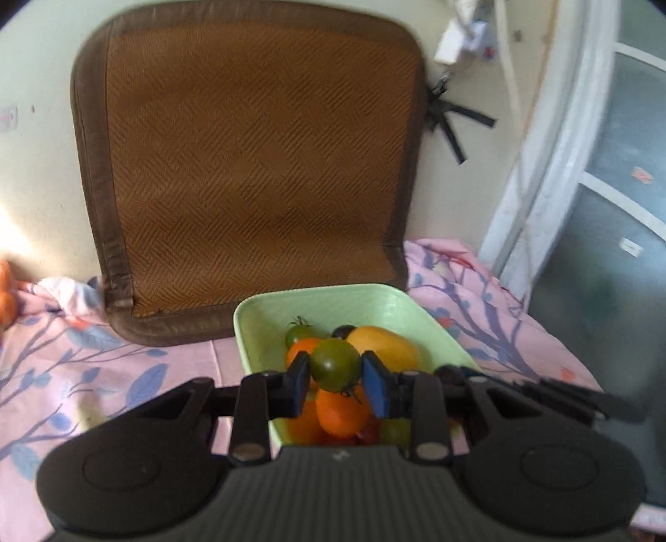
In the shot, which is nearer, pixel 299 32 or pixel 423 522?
pixel 423 522

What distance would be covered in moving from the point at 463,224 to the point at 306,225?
309 millimetres

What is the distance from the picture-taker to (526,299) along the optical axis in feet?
1.676

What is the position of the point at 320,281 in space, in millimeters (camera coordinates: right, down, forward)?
(-24, -7, 383)

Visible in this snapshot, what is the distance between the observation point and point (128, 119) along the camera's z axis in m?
0.202

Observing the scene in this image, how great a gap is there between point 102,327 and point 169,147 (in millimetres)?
190

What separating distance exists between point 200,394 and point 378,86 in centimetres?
33.0

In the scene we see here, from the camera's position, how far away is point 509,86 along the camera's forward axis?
37.7 centimetres

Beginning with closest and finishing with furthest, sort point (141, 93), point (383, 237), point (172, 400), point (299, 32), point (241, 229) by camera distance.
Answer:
point (172, 400)
point (141, 93)
point (299, 32)
point (241, 229)
point (383, 237)

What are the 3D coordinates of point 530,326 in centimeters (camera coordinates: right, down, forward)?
(28.3, 5.8, 39.7)

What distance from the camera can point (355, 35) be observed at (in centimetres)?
23.9

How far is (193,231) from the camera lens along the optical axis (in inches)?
11.70

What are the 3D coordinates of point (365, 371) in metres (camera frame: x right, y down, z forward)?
(0.012, 0.039, 0.139)

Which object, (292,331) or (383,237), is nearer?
(292,331)

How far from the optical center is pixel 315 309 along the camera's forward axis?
0.288 metres

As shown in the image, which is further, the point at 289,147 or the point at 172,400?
the point at 289,147

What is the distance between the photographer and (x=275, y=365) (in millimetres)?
262

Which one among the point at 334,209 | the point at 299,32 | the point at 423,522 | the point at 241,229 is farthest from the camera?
the point at 334,209

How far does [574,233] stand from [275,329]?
1.677ft

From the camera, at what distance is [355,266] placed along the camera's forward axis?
1.319 ft

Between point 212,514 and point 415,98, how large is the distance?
0.391 metres

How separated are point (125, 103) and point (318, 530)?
0.315 metres

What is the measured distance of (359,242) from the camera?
401 mm
